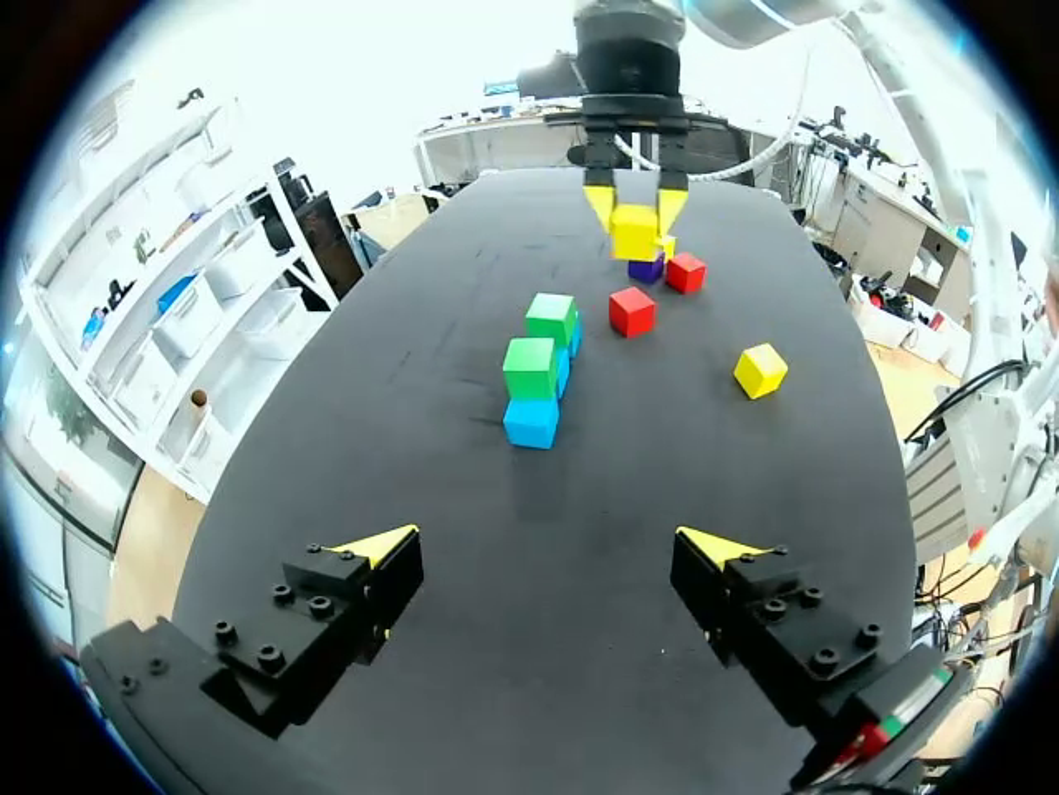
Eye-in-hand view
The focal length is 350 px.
The side of the image the green cube @ (531, 365) must move toward to reach the yellow cube @ (758, 371) is the right.
compared to the blue cube @ (531, 421), the yellow cube @ (758, 371) is more to the right in this shot.
toward the green cube @ (531, 365), the camera-relative depth direction for the purple cube @ (646, 272): closer
Going from the blue cube @ (531, 421) to the purple cube @ (646, 272) in camera left/right, up/down and forward/back terms: 4.6 inches right, 6.0 inches up and 4.6 inches forward.
the depth move for the yellow cube @ (758, 371) to reach the purple cube @ (646, 272), relative to the camera, is farther
